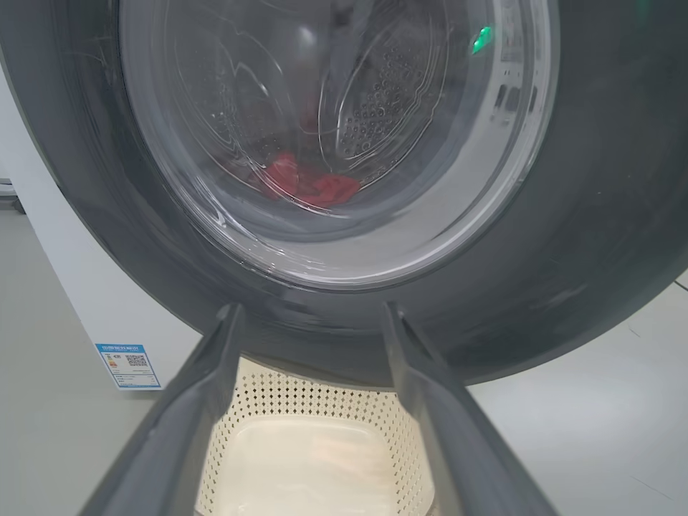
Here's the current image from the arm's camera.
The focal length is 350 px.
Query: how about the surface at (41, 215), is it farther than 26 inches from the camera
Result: No.
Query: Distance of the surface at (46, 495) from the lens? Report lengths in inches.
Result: 14.6
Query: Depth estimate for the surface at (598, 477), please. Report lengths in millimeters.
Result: 483
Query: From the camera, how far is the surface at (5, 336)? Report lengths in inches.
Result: 20.4
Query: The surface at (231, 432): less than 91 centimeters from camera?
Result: Yes.
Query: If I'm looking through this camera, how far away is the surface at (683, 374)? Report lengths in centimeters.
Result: 64.1
